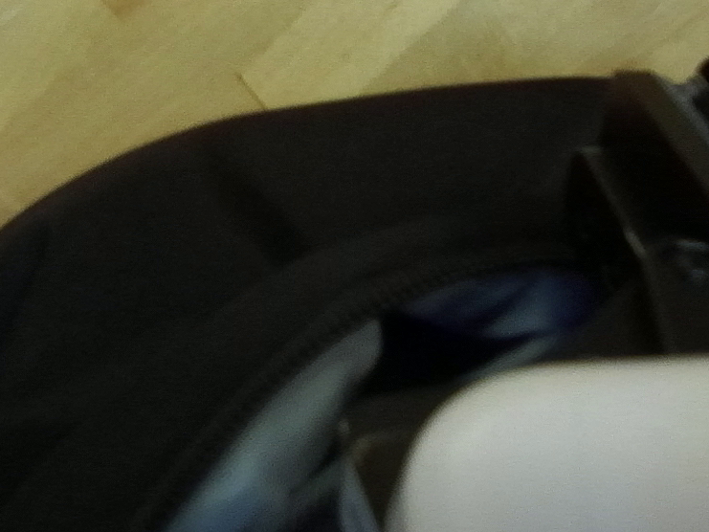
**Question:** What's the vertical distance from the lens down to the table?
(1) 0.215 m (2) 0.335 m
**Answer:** 1

